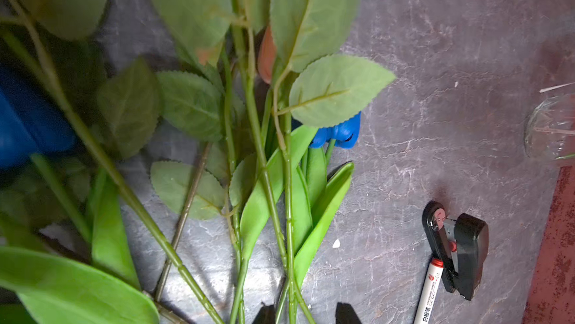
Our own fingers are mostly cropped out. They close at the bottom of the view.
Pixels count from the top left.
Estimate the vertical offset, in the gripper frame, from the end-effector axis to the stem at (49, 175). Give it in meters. up: 0.047
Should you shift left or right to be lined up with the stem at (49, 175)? left
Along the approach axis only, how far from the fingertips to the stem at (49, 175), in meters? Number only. 0.033
